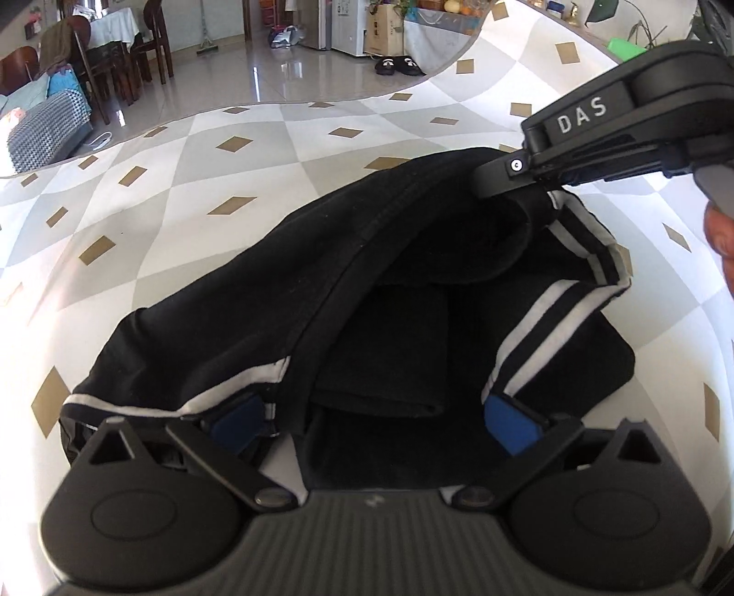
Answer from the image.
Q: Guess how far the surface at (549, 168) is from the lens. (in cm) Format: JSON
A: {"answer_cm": 11.2}
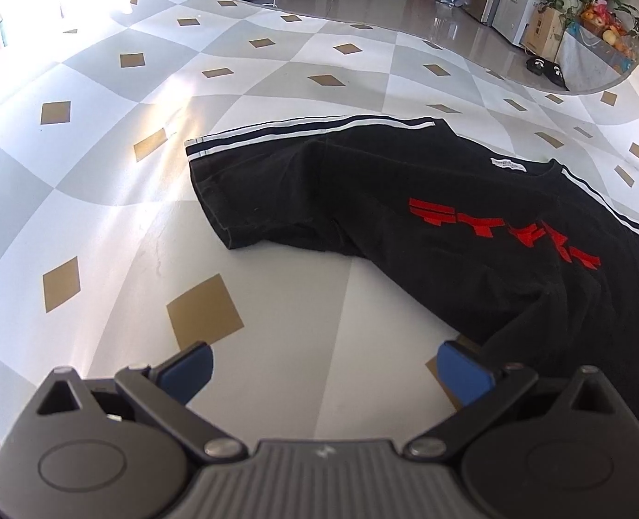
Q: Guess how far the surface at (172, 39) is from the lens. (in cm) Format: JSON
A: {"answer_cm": 50.6}
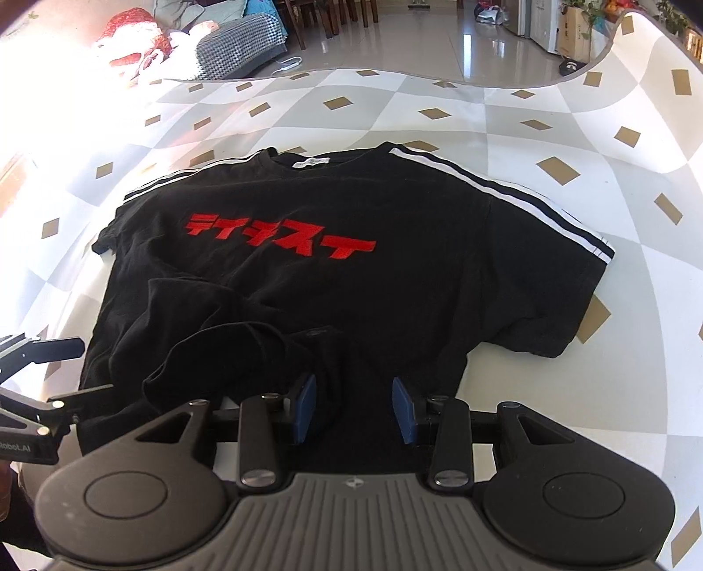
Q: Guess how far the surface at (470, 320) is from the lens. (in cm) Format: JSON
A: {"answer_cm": 21.2}
